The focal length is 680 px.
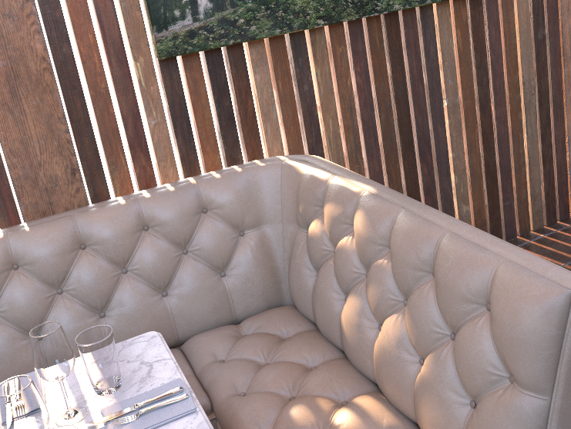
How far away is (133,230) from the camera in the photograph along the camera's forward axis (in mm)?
2654

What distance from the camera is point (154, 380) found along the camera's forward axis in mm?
1817

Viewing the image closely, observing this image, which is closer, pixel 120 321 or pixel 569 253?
pixel 120 321

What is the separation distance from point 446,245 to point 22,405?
1.09m

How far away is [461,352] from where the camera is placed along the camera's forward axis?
175cm

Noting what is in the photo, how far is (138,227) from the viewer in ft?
8.76

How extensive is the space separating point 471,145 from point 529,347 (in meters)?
2.04

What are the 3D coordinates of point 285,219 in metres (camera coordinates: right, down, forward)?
(0.00, 0.02, 2.81)

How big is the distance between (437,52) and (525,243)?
117cm

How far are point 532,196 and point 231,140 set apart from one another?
1760 millimetres

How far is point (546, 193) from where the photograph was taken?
146 inches

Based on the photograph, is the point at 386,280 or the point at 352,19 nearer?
the point at 386,280

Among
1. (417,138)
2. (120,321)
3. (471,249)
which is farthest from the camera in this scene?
(417,138)

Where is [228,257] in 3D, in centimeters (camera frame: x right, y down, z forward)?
(-23, 17, 277)

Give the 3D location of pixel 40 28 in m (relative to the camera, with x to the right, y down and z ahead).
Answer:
(-0.91, -0.69, 2.53)

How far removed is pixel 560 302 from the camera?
4.92ft

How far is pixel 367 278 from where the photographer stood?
221 centimetres

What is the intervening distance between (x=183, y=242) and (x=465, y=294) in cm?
131

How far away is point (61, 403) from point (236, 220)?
114 centimetres

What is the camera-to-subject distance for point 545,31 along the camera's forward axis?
11.2ft

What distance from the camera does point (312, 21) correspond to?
286cm

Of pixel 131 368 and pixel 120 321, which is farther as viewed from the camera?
pixel 120 321

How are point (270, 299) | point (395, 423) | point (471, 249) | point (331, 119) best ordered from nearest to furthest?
1. point (471, 249)
2. point (395, 423)
3. point (270, 299)
4. point (331, 119)
